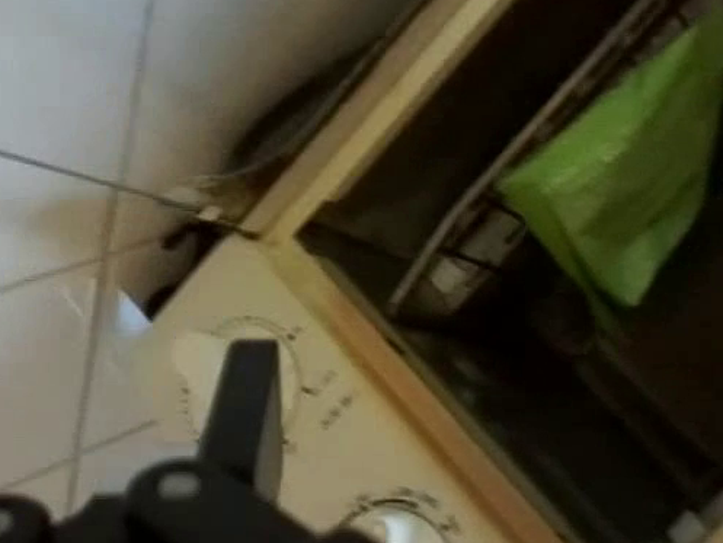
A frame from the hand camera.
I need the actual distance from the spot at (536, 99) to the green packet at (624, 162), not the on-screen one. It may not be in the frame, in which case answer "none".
Roughly 6.8 centimetres.
